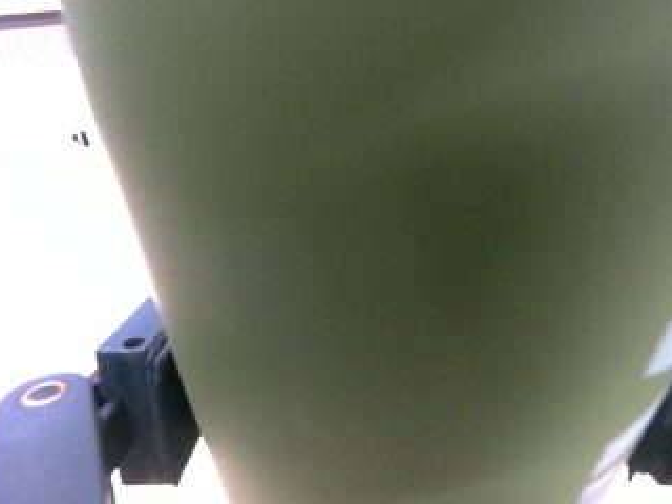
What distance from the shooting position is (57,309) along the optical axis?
0.280 metres

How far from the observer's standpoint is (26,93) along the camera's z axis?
1.417 meters

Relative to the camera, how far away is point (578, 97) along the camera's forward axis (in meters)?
0.036

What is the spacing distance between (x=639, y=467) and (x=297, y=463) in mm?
57

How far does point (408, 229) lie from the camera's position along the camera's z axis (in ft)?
0.137

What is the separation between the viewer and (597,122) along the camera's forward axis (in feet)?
0.121

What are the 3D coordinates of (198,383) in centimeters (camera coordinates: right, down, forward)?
(-1.9, 1.8, 6.4)

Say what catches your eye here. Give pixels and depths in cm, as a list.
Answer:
- bottle [435, 211]: 4.1 cm

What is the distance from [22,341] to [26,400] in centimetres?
23.0

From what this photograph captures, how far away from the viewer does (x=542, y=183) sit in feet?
0.128

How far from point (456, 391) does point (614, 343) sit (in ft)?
0.060

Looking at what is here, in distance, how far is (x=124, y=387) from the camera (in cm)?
7.1

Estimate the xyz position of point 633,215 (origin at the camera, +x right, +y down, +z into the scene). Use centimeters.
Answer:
(2.7, -0.3, 4.1)

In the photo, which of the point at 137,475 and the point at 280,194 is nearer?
the point at 280,194

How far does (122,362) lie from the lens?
0.070m

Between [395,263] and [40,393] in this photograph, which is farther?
[40,393]

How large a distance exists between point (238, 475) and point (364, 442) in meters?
0.027
